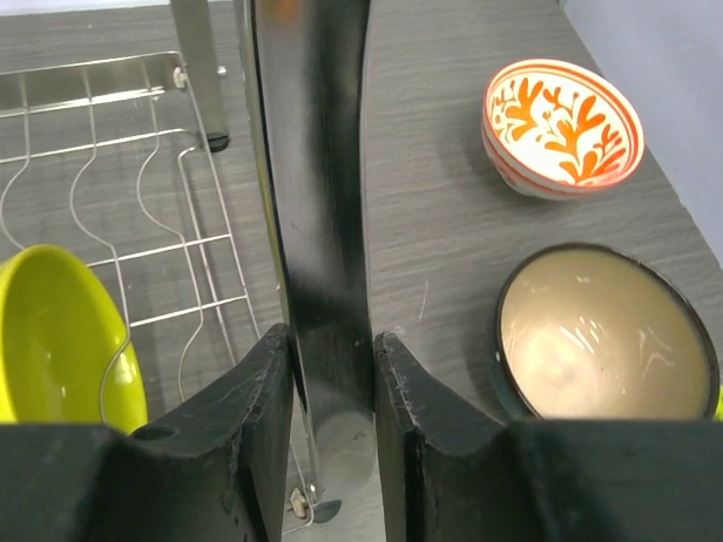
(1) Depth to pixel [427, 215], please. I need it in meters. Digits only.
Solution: 0.374
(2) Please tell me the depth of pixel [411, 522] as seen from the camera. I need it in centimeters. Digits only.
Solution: 6.6
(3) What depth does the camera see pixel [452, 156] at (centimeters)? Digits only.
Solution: 40.3
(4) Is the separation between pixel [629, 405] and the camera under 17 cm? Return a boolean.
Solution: False
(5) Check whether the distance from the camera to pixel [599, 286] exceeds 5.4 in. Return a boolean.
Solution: True
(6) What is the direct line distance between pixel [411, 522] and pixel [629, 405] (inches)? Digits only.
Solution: 10.2
